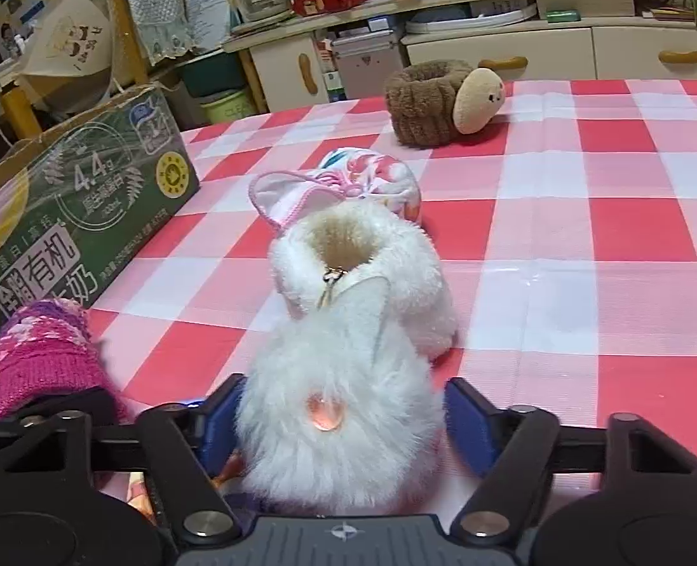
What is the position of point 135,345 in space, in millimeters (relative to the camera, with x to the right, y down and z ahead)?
(-122, 36, 252)

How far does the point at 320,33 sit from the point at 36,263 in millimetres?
1207

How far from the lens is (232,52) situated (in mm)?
1393

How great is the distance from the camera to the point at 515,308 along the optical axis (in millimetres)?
193

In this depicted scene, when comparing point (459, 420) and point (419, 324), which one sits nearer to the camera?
point (459, 420)

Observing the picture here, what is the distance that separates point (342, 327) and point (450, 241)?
0.131m

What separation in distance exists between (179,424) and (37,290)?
230mm

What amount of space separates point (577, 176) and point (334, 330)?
198mm

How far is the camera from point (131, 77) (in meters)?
1.392

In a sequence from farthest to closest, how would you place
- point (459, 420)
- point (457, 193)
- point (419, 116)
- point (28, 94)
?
point (28, 94) → point (419, 116) → point (457, 193) → point (459, 420)

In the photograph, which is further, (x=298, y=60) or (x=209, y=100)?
(x=209, y=100)

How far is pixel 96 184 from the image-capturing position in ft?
0.969

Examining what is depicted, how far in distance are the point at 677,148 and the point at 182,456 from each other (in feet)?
1.023

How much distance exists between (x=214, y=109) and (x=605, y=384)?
1.645m

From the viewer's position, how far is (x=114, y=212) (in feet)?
1.021

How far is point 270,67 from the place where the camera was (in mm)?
1356

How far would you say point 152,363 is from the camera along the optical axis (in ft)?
0.771

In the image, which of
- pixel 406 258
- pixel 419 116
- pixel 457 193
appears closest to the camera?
pixel 406 258

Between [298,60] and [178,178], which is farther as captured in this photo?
[298,60]

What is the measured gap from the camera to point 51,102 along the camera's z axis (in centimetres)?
138.6

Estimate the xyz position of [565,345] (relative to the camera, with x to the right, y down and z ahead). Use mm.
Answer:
(85, 25, 170)

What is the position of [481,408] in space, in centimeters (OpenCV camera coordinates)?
(3.0, 2.9, 10.2)

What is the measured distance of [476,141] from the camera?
317 millimetres
